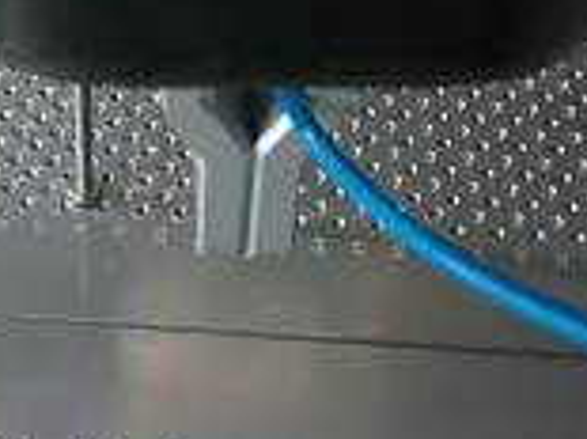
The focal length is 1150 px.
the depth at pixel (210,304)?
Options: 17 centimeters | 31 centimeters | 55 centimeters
55 centimeters
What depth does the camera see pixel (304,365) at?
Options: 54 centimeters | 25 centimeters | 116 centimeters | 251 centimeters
54 centimeters
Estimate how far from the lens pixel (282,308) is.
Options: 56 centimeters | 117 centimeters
56 centimeters
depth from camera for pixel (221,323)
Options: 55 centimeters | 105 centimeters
55 centimeters
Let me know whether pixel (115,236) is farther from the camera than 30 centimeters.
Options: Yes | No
Yes
